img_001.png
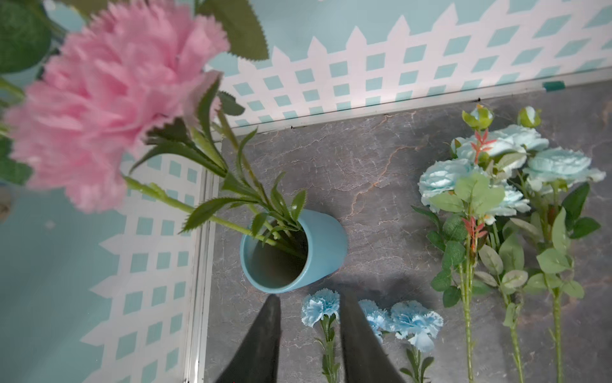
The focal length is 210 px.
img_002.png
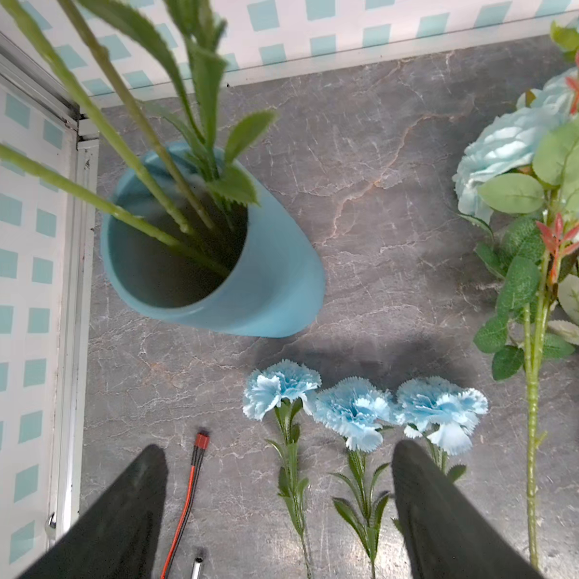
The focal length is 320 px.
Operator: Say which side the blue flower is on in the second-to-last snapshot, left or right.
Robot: right
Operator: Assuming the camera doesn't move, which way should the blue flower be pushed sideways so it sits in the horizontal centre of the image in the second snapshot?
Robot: left
